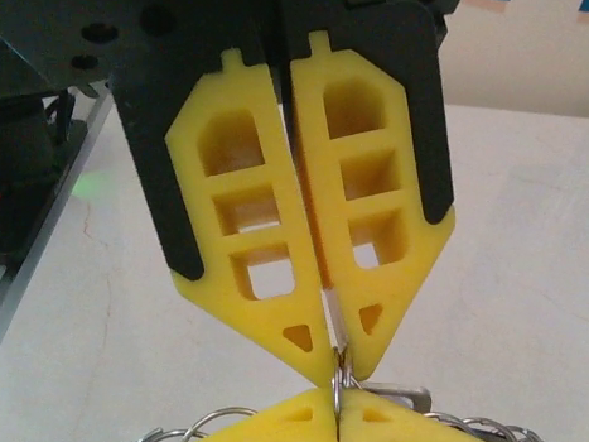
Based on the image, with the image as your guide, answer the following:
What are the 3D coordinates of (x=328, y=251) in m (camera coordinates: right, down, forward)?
(0.006, 0.006, 0.092)

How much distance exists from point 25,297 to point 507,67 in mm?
676

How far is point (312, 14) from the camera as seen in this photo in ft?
0.280

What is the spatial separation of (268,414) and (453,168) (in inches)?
19.32

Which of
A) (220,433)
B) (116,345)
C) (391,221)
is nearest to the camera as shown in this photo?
(220,433)

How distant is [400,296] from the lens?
94 millimetres

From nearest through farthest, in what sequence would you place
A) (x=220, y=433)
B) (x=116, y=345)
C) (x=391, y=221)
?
(x=220, y=433)
(x=391, y=221)
(x=116, y=345)

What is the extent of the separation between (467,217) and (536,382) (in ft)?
0.595

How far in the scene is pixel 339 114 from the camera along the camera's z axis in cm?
9.6

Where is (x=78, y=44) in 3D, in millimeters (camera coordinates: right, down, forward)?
(-42, -34, 100)

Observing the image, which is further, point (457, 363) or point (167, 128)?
point (457, 363)

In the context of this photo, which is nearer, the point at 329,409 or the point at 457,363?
the point at 329,409

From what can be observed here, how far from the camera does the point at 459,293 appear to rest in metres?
0.368

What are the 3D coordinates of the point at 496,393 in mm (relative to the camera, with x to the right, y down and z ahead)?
(126, 108, 297)

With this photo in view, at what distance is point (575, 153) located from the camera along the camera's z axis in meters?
0.599

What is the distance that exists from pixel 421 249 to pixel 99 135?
1.520 feet

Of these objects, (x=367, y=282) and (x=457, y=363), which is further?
(x=457, y=363)

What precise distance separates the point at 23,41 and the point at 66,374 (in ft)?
0.759

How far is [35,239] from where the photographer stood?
0.370 meters

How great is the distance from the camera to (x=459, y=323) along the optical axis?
0.343m

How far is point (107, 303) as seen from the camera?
32.4 centimetres

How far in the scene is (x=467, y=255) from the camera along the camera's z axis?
406 millimetres

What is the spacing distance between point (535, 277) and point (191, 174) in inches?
14.85
